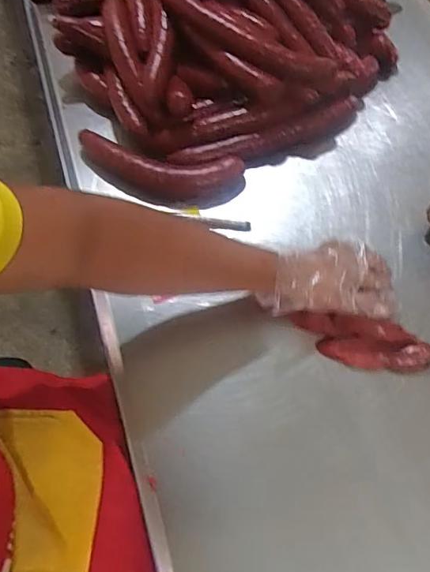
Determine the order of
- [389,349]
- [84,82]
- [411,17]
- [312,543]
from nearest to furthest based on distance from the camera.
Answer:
1. [312,543]
2. [389,349]
3. [84,82]
4. [411,17]

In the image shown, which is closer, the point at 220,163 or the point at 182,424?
the point at 182,424

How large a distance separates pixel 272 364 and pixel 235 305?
0.323 ft

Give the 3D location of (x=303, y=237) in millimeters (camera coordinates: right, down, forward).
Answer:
(132, -73, 696)

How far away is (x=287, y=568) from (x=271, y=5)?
799 millimetres

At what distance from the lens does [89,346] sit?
1.485 metres

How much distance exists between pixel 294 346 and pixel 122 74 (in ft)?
1.588

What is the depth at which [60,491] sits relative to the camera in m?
0.533

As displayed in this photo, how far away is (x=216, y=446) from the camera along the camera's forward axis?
23.37 inches

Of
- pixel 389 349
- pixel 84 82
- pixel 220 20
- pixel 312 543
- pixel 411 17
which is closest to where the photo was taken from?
pixel 312 543

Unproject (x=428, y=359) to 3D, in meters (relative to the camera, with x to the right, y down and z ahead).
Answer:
(0.280, 0.097, 0.616)

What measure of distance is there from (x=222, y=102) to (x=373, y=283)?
0.371 metres

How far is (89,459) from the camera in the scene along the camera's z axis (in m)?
0.557

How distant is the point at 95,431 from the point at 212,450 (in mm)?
141

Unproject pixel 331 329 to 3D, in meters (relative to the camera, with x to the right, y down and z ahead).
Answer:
(0.158, 0.058, 0.638)

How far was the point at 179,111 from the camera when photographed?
0.724 metres

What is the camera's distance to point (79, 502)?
538mm

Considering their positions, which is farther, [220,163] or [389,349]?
[220,163]

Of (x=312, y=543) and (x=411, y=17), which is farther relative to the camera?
(x=411, y=17)

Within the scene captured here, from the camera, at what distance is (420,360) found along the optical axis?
2.020 feet

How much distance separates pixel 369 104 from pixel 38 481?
75.0 centimetres

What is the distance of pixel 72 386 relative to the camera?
63.2cm

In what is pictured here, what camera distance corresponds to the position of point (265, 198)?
2.394 feet
